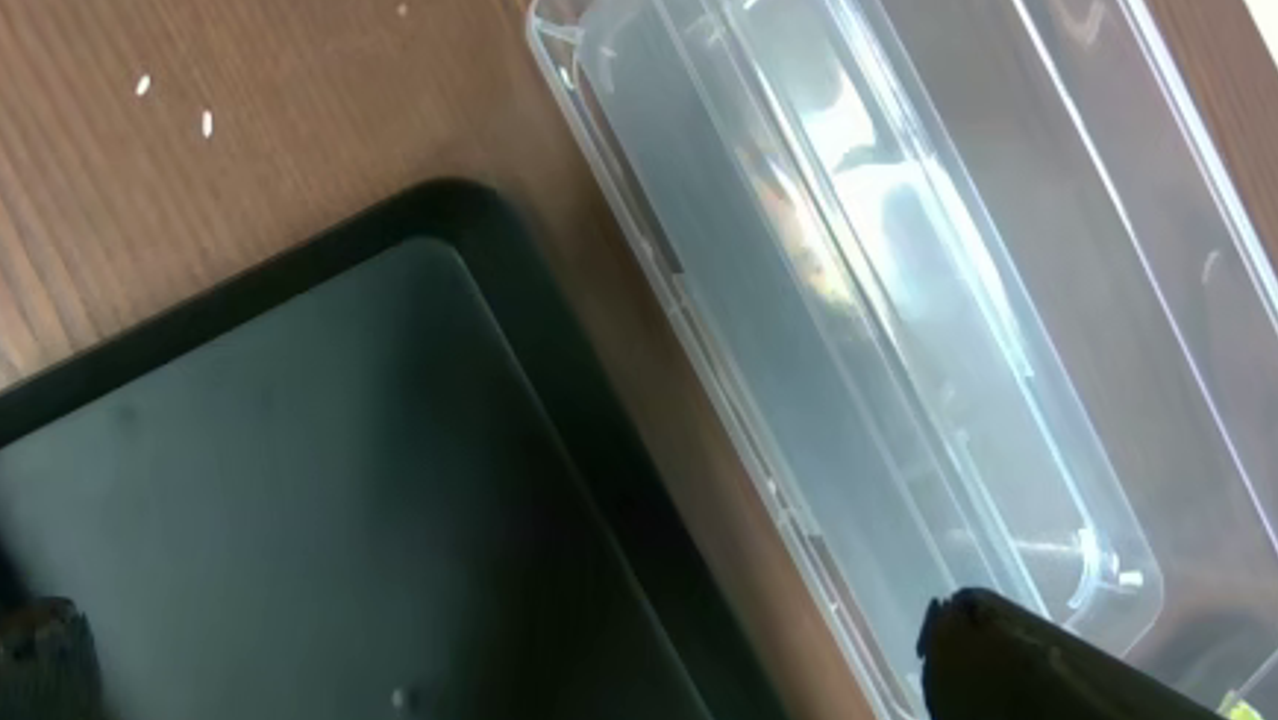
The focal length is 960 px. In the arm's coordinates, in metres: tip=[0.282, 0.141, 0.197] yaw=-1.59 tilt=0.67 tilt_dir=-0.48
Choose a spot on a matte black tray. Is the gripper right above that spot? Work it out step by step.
Matte black tray: at (324, 483)
Spot straight below the gripper: (275, 504)
Gap right in the image ≈ 0.015 m
Gap up in the image ≈ 0.006 m
Image right, in the arm's axes = (cos(yaw), sin(yaw)) = (cos(-1.59), sin(-1.59)) = (-0.019, -1.000)
Image up, in the arm's axes = (-sin(yaw), cos(yaw)) = (1.000, -0.019)
Move = gap right · image right + gap up · image up = 0.015 · (-0.019, -1.000) + 0.006 · (1.000, -0.019) = (0.006, -0.015) m
New position = tip + move = (0.282, 0.141) + (0.006, -0.015) = (0.288, 0.126) m
Distance to move = √(0.006² + (-0.015)²) = 0.016 m
Lined up (within 0.02 m)? 0.016 < 0.02, so yes
